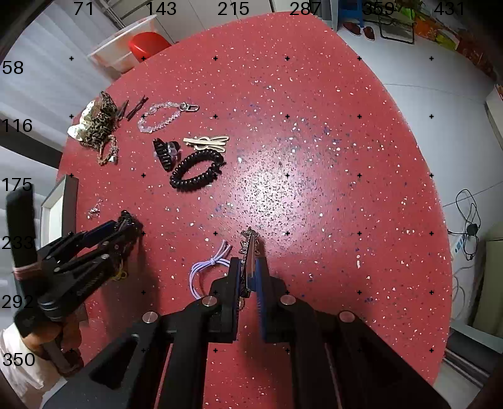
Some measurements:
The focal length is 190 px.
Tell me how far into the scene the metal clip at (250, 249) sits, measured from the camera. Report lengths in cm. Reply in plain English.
Approximately 14.1 centimeters.
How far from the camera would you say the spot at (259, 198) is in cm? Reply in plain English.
It's 18.9 centimeters away.
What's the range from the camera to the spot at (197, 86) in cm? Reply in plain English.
Roughly 24.5 centimeters from the viewpoint.
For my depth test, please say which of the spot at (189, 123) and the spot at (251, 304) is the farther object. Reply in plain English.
The more distant is the spot at (189, 123).
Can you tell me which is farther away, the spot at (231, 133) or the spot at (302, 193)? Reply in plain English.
I think the spot at (231, 133).
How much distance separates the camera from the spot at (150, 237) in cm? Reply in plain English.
The depth is 21.4 centimeters.
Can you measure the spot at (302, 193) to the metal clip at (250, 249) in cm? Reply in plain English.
Just about 7.8 centimeters.
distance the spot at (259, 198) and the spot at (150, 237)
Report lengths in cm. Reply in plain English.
Best guess: 13.8 centimeters.
